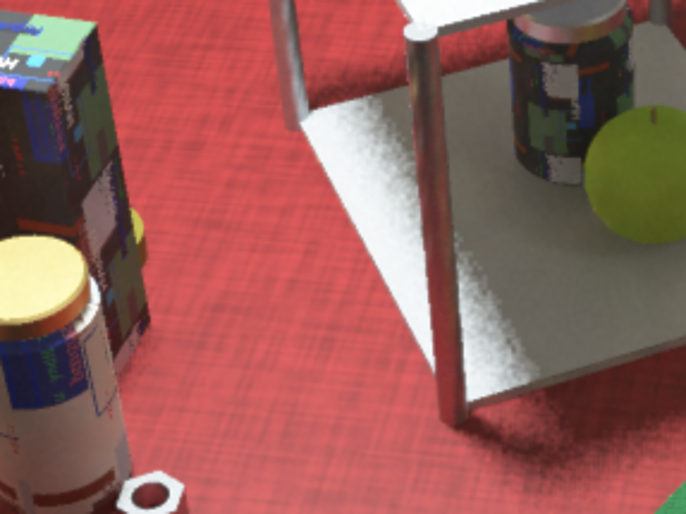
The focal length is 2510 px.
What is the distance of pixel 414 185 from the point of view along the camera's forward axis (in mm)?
1541

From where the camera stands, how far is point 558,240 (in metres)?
1.49

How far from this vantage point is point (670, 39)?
1634 mm

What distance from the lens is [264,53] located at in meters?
1.67

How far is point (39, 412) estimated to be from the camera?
1.30 metres

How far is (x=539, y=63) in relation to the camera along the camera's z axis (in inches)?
57.81

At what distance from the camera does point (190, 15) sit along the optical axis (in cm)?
171.5
